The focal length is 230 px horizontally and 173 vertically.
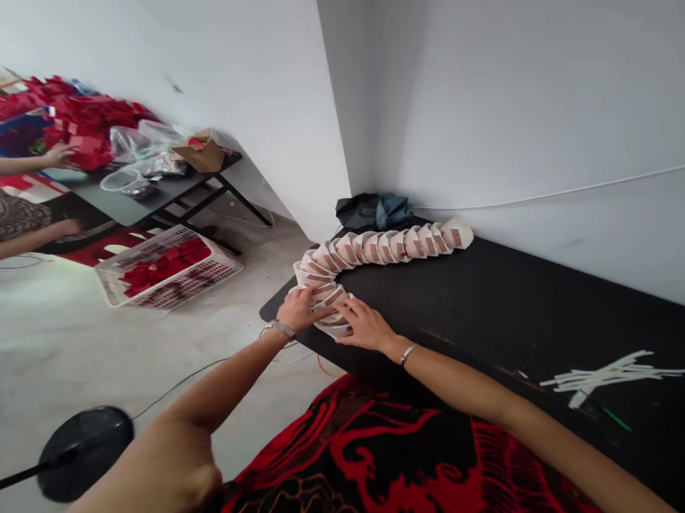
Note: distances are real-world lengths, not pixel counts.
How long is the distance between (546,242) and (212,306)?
5.499 feet

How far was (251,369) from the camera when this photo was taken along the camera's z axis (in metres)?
0.367

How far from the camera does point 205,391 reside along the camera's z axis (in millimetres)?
304

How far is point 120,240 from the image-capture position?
1524mm

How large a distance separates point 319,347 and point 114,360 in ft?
5.582

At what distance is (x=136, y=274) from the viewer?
4.765 feet

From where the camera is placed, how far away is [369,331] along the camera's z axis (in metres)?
0.457

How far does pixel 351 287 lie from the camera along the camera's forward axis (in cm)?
63.0

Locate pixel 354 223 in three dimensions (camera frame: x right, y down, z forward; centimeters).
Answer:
(3.7, -12.8, 65.0)

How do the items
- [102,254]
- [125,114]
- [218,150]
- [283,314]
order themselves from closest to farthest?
[283,314] → [218,150] → [125,114] → [102,254]

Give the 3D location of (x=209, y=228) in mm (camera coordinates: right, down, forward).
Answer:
(-1001, -280, 1744)

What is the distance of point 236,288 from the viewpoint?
148.0 cm

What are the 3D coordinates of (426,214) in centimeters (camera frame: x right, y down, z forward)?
(25.3, -17.0, 66.8)

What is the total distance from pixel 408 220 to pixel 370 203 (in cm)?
13.1

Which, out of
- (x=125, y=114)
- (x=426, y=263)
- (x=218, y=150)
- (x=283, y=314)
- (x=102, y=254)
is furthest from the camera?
(x=102, y=254)

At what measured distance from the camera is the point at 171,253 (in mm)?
1567

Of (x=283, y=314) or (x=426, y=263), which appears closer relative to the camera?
(x=283, y=314)

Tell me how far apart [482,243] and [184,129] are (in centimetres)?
124.0

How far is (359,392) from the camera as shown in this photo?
0.414 m

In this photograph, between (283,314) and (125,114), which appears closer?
(283,314)

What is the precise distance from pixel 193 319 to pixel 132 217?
2.949 feet

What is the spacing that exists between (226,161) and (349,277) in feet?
2.875
